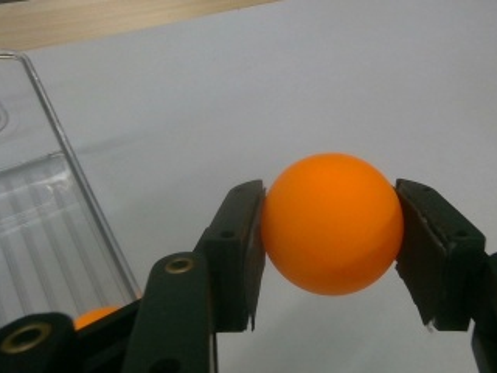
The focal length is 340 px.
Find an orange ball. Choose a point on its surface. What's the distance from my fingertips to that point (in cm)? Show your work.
Where the fingertips would meet: pixel (325, 209), depth ≈ 11.4 cm
Orange ball: pixel (331, 223), depth ≈ 7.2 cm
Forward = object depth - fingertip depth = 7.2 - 11.4 = -4.2 cm
Right of the fingertips ≈ -0.2 cm
Down from the fingertips ≈ 0.0 cm
Distance = sqrt(forward^2 + right^2 + down^2) = sqrt((-4.2)^2 + (-0.2)^2 + 0.0^2) = 4.2 cm
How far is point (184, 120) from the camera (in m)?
0.251
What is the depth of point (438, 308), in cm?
7.4
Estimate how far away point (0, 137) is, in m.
0.211
